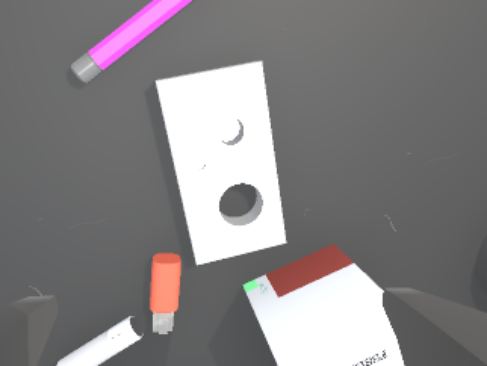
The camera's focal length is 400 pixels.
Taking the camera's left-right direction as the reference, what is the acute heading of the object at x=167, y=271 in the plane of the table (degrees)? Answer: 83
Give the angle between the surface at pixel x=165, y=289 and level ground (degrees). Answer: 0
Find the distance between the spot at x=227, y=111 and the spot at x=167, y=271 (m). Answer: 0.094
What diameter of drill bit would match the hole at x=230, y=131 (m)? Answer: 0.015
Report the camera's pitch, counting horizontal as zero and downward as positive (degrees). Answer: 69
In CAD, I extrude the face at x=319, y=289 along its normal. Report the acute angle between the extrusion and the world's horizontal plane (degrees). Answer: 0
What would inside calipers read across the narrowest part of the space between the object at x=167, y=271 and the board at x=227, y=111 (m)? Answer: 0.008
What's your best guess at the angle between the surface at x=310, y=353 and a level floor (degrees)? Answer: 0
